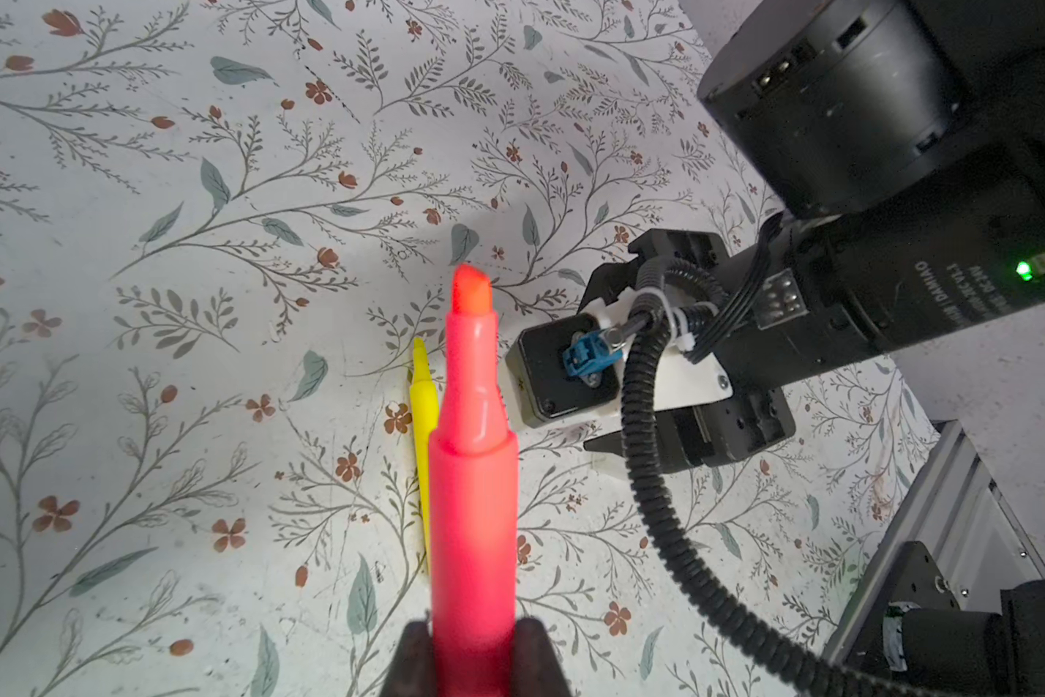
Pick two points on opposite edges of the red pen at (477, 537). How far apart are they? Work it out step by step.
Real size ≈ 1.4 cm
Opposite edges: (431, 537), (515, 537)
Apparent size = 515 - 431 = 84 px
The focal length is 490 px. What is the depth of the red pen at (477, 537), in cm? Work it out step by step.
Distance from the camera = focal length * real size / apparent size = 490 * 1.4 / 84 = 8.2 cm
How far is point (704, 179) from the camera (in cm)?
48.4
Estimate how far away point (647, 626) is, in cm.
29.6
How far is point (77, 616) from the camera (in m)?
0.186
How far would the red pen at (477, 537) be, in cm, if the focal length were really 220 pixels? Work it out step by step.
Distance from the camera = focal length * real size / apparent size = 220 * 1.4 / 84 = 3.7 cm
